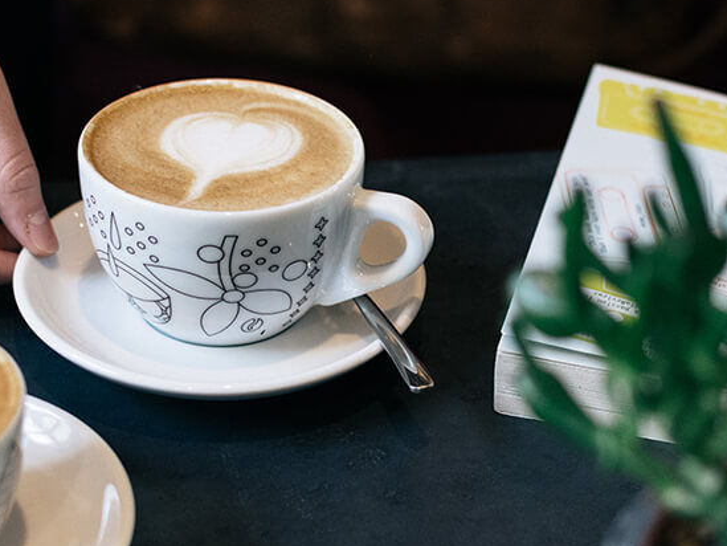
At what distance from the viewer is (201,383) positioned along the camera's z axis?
608 mm

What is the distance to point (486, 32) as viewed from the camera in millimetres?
1538

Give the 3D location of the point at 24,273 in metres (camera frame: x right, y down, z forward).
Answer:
(-0.18, 0.00, 0.68)

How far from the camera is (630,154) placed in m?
0.77

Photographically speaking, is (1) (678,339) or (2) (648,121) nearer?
(1) (678,339)

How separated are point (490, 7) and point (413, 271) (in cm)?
93

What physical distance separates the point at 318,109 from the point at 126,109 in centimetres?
10

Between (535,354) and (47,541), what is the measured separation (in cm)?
24

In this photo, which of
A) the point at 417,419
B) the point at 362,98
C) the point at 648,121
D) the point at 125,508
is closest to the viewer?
the point at 125,508

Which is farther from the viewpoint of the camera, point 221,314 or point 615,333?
point 221,314

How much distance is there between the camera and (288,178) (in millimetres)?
645

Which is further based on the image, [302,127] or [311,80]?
[311,80]

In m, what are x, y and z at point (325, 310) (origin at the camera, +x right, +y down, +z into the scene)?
(-0.02, 0.02, 0.70)

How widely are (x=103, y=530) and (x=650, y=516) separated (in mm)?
240

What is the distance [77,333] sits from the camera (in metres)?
0.65

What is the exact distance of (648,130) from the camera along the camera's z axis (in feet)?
2.56

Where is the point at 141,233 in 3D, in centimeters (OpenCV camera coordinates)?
(-11, -2, 61)

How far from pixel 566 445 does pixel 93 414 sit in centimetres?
23

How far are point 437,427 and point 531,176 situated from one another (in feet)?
0.87

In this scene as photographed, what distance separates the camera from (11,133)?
699 millimetres

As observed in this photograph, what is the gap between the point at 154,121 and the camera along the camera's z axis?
26.8 inches

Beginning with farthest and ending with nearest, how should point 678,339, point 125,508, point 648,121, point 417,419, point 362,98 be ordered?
point 362,98 > point 648,121 > point 417,419 > point 125,508 > point 678,339

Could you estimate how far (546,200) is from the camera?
79 cm
